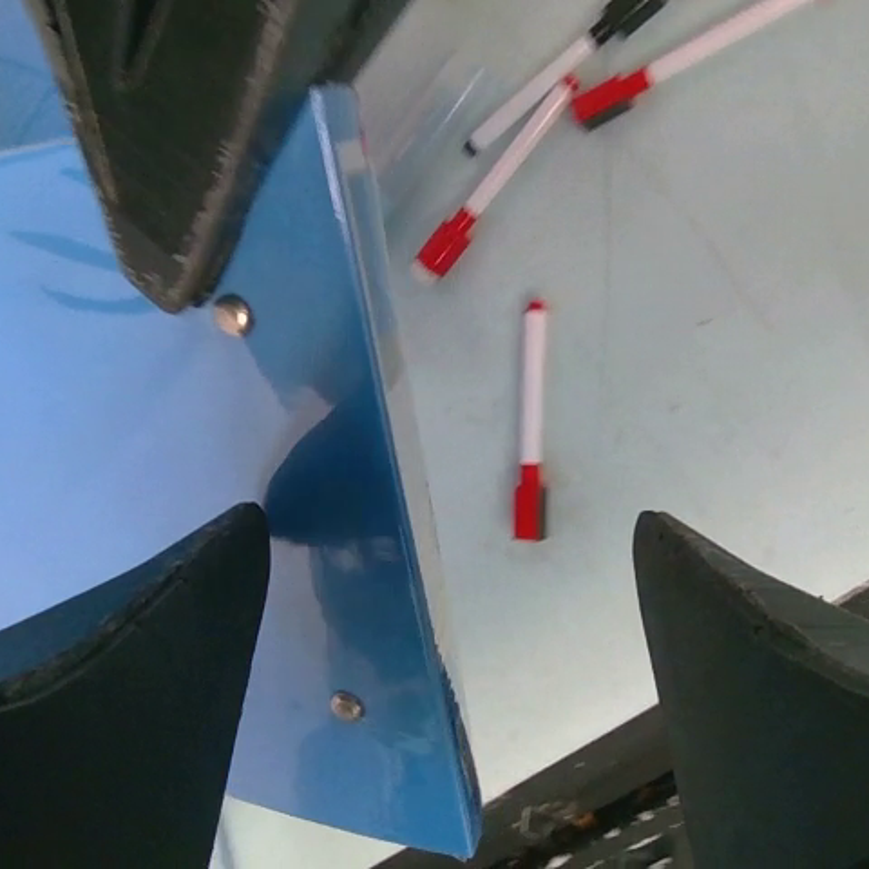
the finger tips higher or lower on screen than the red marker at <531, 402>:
lower
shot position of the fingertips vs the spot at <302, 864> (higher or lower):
higher
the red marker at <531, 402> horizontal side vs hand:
right
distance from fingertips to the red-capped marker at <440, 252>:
9 in
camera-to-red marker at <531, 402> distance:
13 in
